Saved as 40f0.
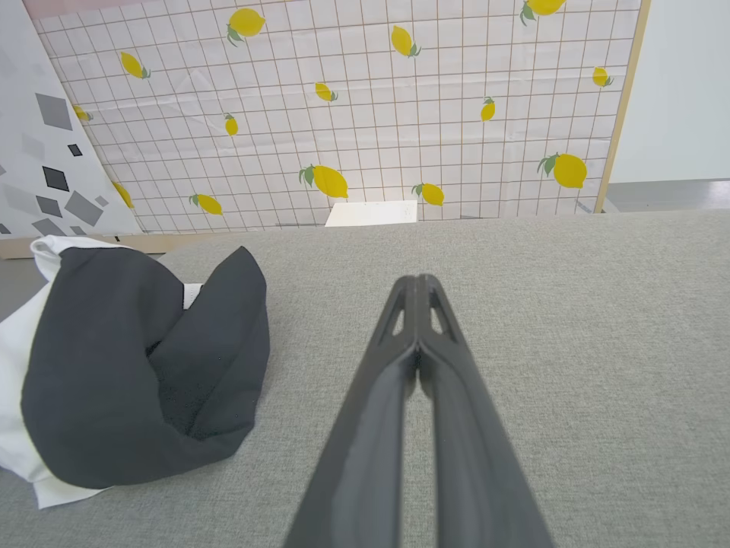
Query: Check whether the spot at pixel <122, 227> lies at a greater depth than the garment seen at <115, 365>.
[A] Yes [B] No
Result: [A] Yes
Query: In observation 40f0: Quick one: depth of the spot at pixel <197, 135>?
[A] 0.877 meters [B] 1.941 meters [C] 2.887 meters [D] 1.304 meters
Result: [A] 0.877 meters
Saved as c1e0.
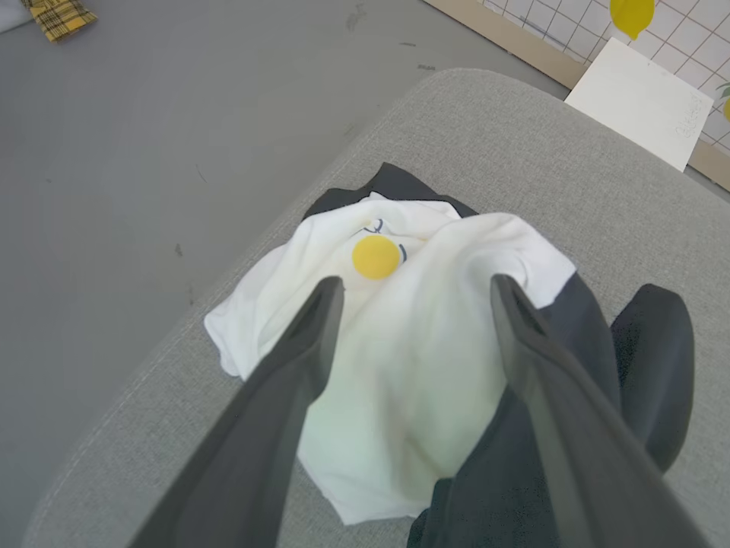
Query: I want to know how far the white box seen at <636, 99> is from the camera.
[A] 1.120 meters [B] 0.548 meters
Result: [B] 0.548 meters
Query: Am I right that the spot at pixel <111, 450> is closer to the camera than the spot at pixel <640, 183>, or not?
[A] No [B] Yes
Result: [B] Yes
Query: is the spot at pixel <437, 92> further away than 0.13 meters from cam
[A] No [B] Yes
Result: [B] Yes
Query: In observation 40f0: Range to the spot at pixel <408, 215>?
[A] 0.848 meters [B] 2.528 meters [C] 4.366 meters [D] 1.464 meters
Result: [A] 0.848 meters
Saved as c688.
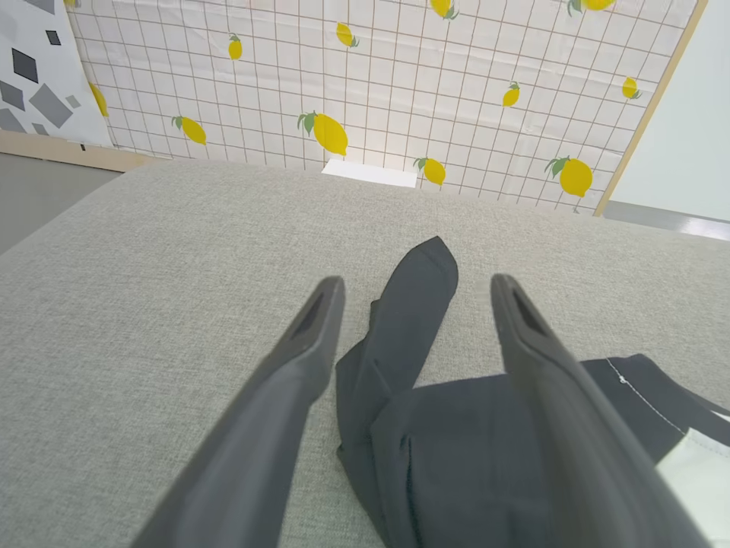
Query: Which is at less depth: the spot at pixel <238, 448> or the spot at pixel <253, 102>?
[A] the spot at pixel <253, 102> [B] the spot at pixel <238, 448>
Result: [B] the spot at pixel <238, 448>
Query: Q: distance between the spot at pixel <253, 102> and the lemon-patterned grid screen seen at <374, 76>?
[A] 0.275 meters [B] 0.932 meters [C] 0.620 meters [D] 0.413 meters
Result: [A] 0.275 meters
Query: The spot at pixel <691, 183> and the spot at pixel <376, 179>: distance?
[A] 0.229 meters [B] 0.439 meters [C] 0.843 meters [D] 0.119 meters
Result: [C] 0.843 meters
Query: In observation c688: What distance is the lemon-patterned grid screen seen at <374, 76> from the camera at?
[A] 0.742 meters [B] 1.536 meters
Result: [A] 0.742 meters
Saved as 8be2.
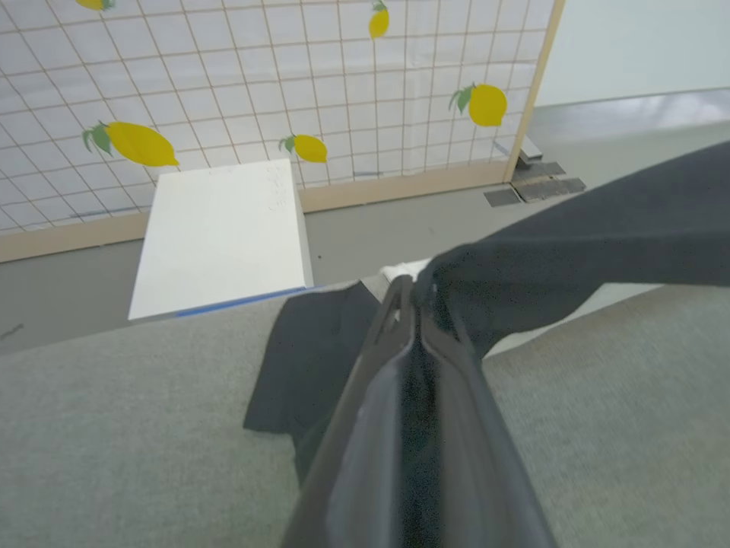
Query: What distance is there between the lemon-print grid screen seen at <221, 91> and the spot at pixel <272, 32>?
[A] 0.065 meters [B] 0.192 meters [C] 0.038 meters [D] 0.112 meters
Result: [D] 0.112 meters
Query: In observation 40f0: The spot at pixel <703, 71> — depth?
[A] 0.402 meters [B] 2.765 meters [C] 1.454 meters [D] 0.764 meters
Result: [D] 0.764 meters
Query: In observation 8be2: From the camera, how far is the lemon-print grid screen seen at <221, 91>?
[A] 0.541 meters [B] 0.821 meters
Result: [A] 0.541 meters
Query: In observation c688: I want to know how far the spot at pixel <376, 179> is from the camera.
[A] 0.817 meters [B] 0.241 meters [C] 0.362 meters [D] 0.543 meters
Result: [A] 0.817 meters
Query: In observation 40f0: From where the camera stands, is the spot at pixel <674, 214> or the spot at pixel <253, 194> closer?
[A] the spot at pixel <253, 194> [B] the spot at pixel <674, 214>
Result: [B] the spot at pixel <674, 214>
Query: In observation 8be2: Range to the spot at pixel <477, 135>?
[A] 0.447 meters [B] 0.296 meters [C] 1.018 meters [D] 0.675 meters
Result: [D] 0.675 meters
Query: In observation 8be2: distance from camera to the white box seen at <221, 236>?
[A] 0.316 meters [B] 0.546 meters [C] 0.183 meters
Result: [B] 0.546 meters
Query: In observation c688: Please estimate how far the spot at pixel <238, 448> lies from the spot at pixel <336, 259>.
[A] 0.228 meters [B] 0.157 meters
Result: [A] 0.228 meters
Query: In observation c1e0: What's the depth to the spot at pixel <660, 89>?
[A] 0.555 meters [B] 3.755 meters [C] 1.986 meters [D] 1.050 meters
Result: [A] 0.555 meters
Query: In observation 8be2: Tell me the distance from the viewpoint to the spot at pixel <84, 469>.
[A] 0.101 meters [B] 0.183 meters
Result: [B] 0.183 meters
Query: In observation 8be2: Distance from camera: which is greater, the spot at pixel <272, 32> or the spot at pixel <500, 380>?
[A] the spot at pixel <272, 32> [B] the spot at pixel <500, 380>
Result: [A] the spot at pixel <272, 32>
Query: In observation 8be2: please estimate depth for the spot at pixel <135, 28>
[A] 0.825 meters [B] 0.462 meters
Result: [B] 0.462 meters
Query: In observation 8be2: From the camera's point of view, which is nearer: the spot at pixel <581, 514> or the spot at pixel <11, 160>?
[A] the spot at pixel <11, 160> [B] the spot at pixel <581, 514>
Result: [B] the spot at pixel <581, 514>
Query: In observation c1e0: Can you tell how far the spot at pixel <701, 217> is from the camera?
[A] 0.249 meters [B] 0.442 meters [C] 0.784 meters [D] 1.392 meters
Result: [A] 0.249 meters
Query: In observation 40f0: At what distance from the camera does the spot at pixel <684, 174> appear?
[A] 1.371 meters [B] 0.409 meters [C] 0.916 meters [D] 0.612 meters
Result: [C] 0.916 meters
